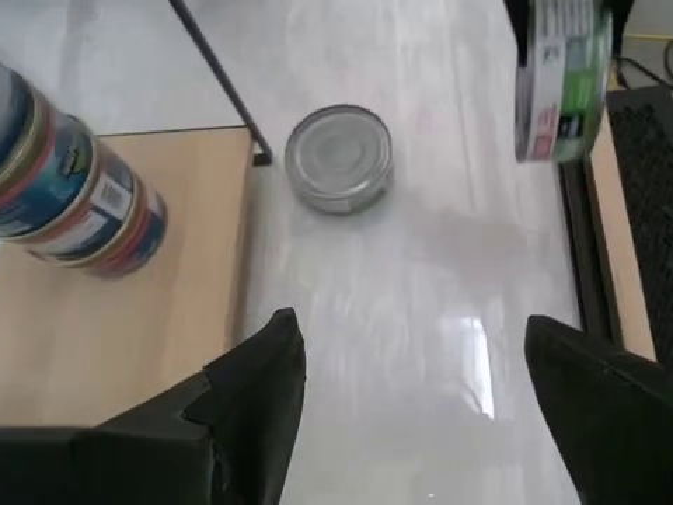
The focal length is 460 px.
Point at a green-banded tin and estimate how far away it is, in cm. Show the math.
Position in the image: (561, 77)
Edges: (518, 78), (606, 83)
Size in the image = sqrt((606 - 518)**2 + (83 - 78)**2) = 88 px
Physical size ~ 3.7 cm
Depth = focal length * physical size / size in the image = 460 * 3.7 / 88 = 19.3 cm
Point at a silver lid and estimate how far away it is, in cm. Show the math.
Position in the image: (340, 140)
Edges: (285, 158), (391, 158)
Size in the image = 391 - 285 = 106 px
Physical size ~ 8.6 cm
Depth = focal length * physical size / size in the image = 460 * 8.6 / 106 = 37.3 cm
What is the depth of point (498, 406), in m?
0.310
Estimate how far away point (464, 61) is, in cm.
41.1
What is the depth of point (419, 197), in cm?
37.1
